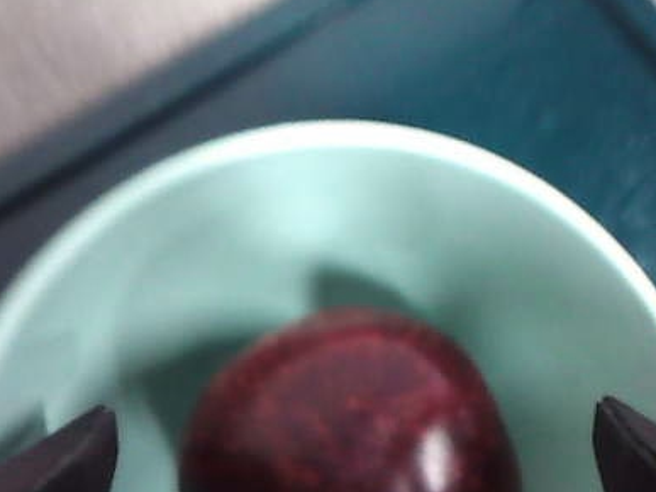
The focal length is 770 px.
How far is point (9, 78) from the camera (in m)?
0.184
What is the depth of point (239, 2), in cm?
19.9
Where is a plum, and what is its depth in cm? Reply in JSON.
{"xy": [356, 477], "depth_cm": 11.5}
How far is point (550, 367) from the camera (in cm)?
15.3
